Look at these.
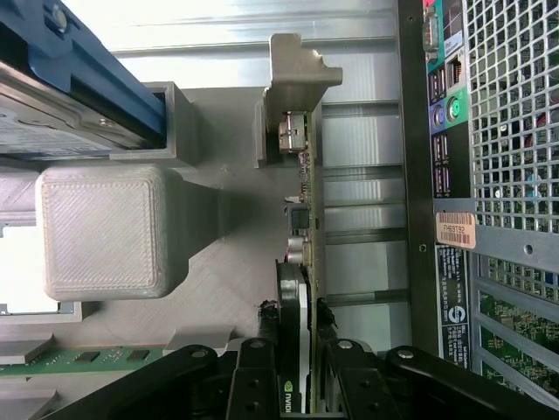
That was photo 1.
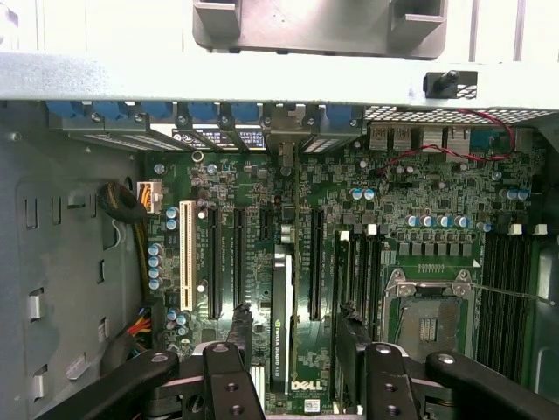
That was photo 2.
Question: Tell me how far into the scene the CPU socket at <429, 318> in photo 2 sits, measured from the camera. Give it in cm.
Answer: Along the camera's viewing axis, the CPU socket at <429, 318> in photo 2 is 28.4 cm out.

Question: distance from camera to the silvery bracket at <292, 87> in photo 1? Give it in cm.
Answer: The distance from the camera to the silvery bracket at <292, 87> in photo 1 is 9.6 cm.

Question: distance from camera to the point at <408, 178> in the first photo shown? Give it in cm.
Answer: In camera coordinates, the point at <408, 178> in the first photo shown has a depth of 20.2 cm.

